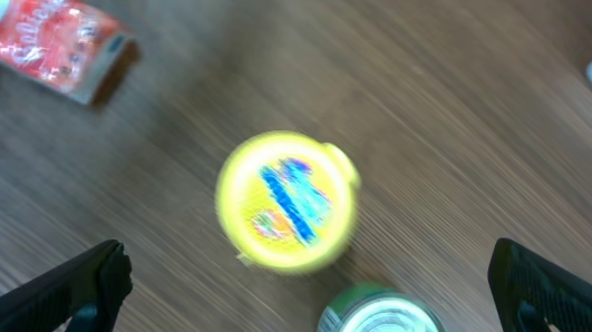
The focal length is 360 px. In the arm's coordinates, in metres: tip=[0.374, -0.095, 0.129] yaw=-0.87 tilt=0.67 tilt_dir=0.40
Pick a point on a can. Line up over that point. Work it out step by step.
Can: pixel (290, 181)
Where the gripper would land: (280, 240)
Gap right in the picture: about 0.003 m
Gap up in the picture: about 0.022 m
Picture right, in the arm's axes = (cos(yaw), sin(yaw)) = (cos(-0.87), sin(-0.87)) = (0.645, -0.764)
Picture up, in the arm's axes = (-sin(yaw), cos(yaw)) = (0.764, 0.645)
Move = gap right * picture right + gap up * picture up = 0.003 * (0.645, -0.764) + 0.022 * (0.764, 0.645) = (0.019, 0.012) m
Goal = tip + move = (0.374, -0.095) + (0.019, 0.012) = (0.393, -0.083) m
Length of the move = sqrt(0.019^2 + 0.012^2) = 0.022 m
Lined up already (within 0.02 m)? 0.022 >= 0.02, so no
